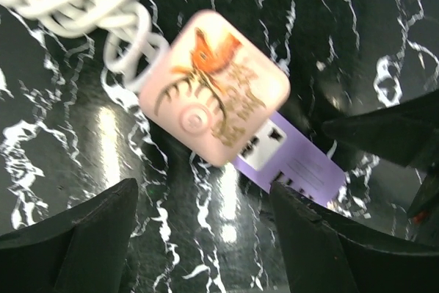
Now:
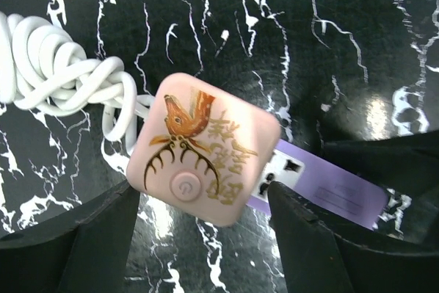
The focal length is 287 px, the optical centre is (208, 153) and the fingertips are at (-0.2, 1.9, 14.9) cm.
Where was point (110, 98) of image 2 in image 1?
[120, 26]
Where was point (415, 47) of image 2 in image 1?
[400, 22]
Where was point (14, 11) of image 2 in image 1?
out of view
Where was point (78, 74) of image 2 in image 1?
out of view
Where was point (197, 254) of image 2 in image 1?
[187, 194]
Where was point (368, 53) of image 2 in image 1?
[362, 21]
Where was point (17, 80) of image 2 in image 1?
out of view
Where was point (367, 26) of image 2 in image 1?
out of view
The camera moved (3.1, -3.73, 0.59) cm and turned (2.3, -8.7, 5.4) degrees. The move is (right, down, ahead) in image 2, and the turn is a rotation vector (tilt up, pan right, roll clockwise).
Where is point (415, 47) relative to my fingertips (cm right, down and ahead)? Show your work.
Same point in image 1: (400, 22)
Lens distortion: small
Corrected for the turn = (400, 22) rotated by (-2.3, 8.7, -5.4) degrees = (451, 0)
Disparity in y = 0 - 47 = -47 px
Pixels from centre = 0 - 153 = -153 px
Depth = (focal length * move down - pixels from centre * move ahead) / disparity = (287 * (-3.73) - (-153) * 0.59) / (-47) = (-1070.51 - (-90.27)) / (-47) = -980.24 / (-47) = 20.9 cm
Right of the camera: about 15.4 cm
Down from the camera: about -7.8 cm
Offset = (right, down, depth) - fingertips = (15.4, -7.8, 20.9) - (-0.2, 1.9, 14.9) = (15.6, -9.7, 6.0) cm
Would closing now pinch that exact spot? no
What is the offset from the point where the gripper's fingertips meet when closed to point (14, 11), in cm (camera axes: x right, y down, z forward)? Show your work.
Same point in image 1: out of view, so can't triangulate
Depth by eye: about 20.5 cm
Right of the camera: about -14.0 cm
Down from the camera: about -10.3 cm
Offset = (right, down, depth) - fingertips = (-14.0, -10.3, 20.5) - (-0.2, 1.9, 14.9) = (-13.8, -12.2, 5.6) cm
Would closing now pinch that exact spot? no
